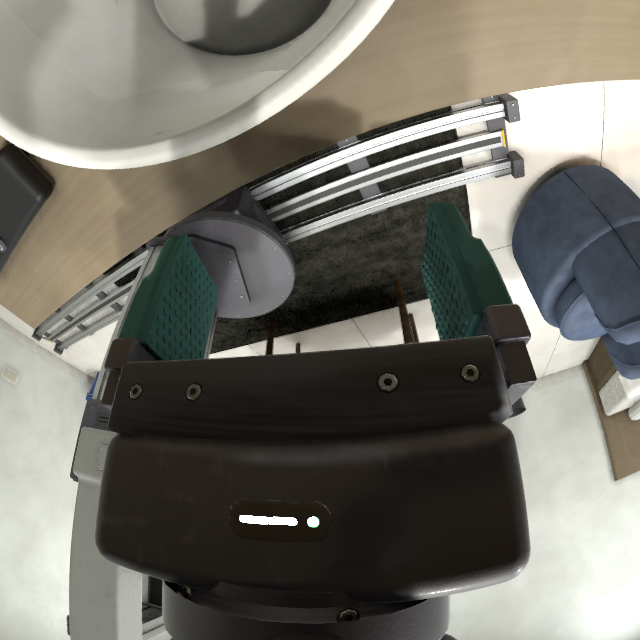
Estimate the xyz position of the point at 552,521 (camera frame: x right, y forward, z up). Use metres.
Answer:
(1.726, 1.586, -1.496)

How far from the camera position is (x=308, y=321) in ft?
5.012

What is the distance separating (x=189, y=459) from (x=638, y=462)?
2965mm

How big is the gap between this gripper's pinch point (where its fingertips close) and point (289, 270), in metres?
0.801

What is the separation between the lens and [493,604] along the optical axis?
1425 millimetres

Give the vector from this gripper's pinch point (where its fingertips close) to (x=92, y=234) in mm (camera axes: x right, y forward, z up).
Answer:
(-141, 35, 26)

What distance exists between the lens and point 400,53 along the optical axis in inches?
3.65

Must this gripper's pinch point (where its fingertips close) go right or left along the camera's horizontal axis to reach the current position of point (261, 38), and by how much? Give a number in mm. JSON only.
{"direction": "left", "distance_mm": 17}

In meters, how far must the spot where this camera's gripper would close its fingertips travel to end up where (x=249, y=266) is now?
0.807

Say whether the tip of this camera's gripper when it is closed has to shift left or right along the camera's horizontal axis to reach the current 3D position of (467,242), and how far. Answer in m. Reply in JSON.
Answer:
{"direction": "right", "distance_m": 0.051}

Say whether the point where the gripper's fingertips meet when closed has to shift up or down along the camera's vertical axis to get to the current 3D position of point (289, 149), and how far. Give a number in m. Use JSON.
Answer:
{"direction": "up", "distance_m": 0.049}

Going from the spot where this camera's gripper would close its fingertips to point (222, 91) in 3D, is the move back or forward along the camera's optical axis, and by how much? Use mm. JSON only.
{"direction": "back", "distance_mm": 76}

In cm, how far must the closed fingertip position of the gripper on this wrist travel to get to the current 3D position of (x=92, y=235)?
14.8

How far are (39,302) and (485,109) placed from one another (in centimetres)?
101.0

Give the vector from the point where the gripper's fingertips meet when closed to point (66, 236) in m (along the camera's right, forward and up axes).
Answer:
(-0.165, 0.033, 0.027)

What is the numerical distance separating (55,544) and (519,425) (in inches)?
145.99

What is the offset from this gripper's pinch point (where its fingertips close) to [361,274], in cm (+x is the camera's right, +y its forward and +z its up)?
(17.1, 113.6, 15.4)

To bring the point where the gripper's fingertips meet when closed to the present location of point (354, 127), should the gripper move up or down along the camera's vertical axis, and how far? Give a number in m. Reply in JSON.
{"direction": "up", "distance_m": 0.056}

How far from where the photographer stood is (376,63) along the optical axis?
0.319ft

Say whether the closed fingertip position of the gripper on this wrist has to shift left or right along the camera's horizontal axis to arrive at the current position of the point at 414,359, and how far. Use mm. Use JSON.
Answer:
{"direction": "right", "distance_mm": 24}
